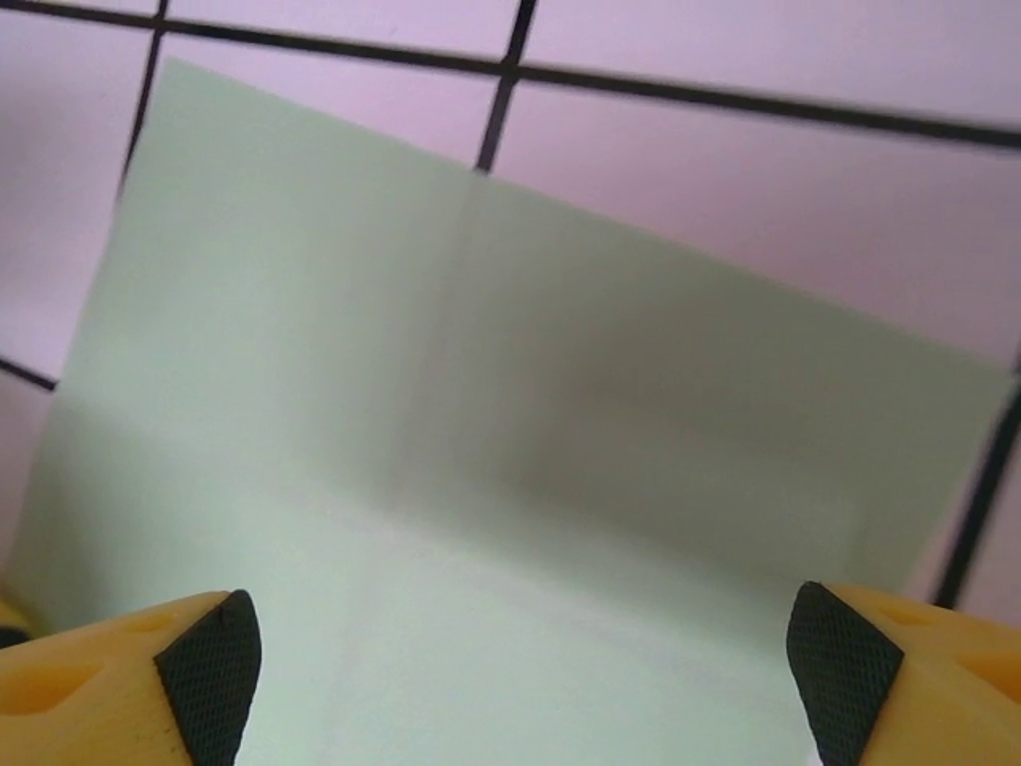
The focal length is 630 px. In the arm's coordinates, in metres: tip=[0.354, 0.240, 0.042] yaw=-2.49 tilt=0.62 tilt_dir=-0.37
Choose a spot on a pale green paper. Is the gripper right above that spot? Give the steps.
Pale green paper: at (522, 461)
Where the gripper would land: (577, 575)
Gap right in the image ≈ -0.011 m
Gap up in the image ≈ 0.022 m
Image right, in the arm's axes = (cos(yaw), sin(yaw)) = (cos(-2.49), sin(-2.49)) = (-0.795, -0.606)
Image up, in the arm's axes = (-sin(yaw), cos(yaw)) = (0.606, -0.795)
Move = gap right × image right + gap up × image up = -0.011 × (-0.795, -0.606) + 0.022 × (0.606, -0.795) = (0.022, -0.011) m
New position = tip + move = (0.354, 0.240) + (0.022, -0.011) = (0.376, 0.229) m
Distance to move = √(0.022² + (-0.011)²) = 0.025 m
Lined up (within 0.02 m)? 0.025 ≥ 0.02, so no
